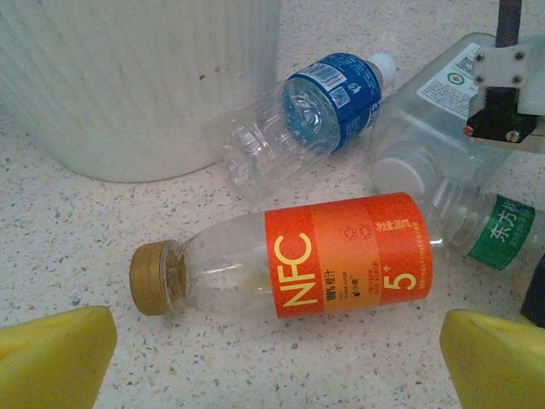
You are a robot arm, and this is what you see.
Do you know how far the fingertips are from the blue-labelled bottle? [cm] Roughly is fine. Estimated at 14 cm.
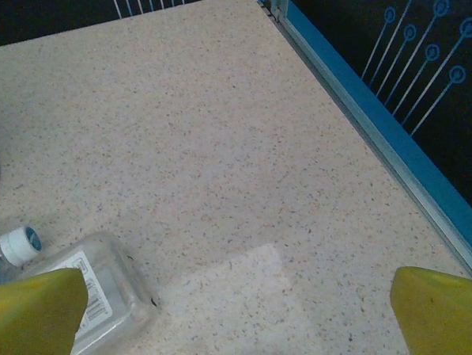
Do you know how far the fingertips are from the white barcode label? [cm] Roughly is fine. Estimated at 18 cm.
